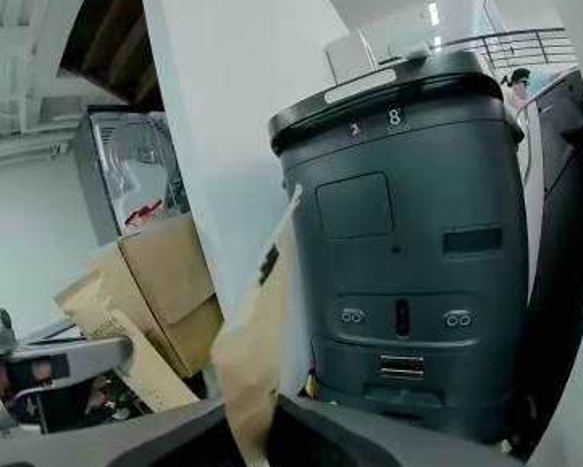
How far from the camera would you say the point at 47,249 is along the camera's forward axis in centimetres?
192.5

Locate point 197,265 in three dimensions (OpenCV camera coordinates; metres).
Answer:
(-0.276, 0.091, 0.678)

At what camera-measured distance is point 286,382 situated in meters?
0.79

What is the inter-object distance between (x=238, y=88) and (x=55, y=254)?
2.80 meters

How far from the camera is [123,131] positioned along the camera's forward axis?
1230 mm

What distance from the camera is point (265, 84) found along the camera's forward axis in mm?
917

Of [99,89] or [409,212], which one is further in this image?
[99,89]

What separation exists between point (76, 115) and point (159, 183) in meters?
1.73

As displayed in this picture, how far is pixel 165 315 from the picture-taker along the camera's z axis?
57.0 centimetres

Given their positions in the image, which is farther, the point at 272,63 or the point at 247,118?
the point at 272,63

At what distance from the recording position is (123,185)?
3.919 feet

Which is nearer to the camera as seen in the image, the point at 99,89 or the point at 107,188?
the point at 107,188

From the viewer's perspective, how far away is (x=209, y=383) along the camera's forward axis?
988 millimetres

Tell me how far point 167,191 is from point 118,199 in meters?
0.31

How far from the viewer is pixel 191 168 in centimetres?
62.9

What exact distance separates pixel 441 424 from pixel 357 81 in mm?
793

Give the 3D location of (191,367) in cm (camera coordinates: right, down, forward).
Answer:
(-30.7, 41.2, 64.0)
